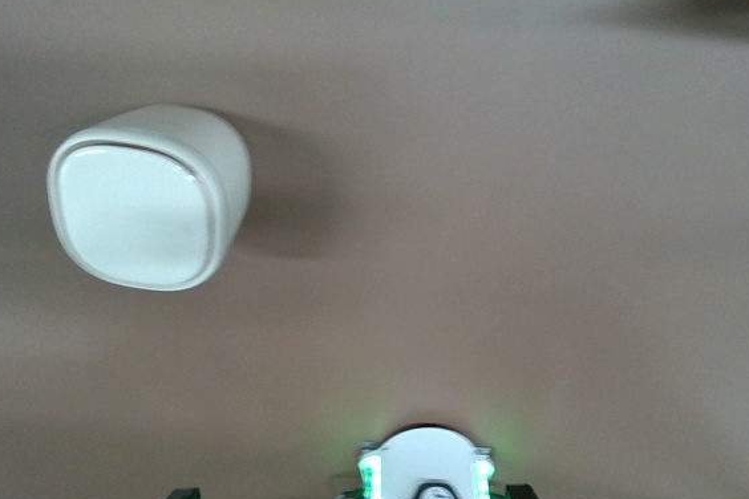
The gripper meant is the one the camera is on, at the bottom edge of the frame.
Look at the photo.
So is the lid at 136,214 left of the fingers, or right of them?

left

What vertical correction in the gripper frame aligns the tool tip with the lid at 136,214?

up by 92 mm

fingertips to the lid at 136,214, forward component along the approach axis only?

256 mm

